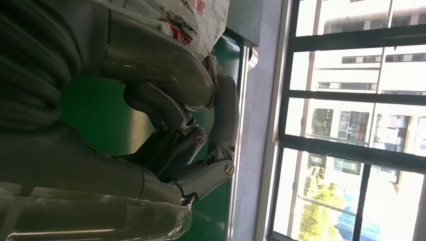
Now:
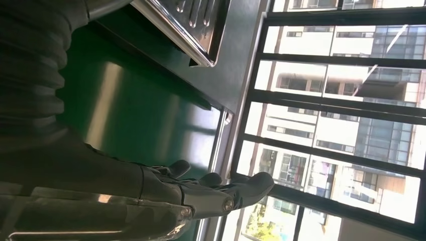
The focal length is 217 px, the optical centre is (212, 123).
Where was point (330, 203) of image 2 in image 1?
[404, 157]
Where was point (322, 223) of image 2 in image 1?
[394, 181]
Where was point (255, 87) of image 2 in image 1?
[297, 35]
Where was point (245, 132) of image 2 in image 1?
[291, 88]
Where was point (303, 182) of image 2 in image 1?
[367, 138]
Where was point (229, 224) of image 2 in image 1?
[284, 187]
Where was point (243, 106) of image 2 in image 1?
[285, 61]
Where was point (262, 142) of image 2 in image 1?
[312, 97]
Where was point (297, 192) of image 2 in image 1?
[360, 148]
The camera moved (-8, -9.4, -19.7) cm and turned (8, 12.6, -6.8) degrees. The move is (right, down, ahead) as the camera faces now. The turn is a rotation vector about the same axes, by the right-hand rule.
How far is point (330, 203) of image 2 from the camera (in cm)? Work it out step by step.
Match in image 1: (404, 157)
Lens distortion: small
Corrected for the turn = (404, 157) rotated by (-8, -12.6, 6.8) degrees = (331, 199)
Shift in y = 199 − 203 = -4 px, too small to triangulate
Estimated depth ≈ 267.2 cm
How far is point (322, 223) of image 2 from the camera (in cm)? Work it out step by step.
Match in image 1: (394, 181)
Lens distortion: small
Corrected for the turn = (394, 181) rotated by (-8, -12.6, 6.8) degrees = (322, 221)
Shift in y = 221 − 223 = -2 px, too small to triangulate
Estimated depth ≈ 267.3 cm
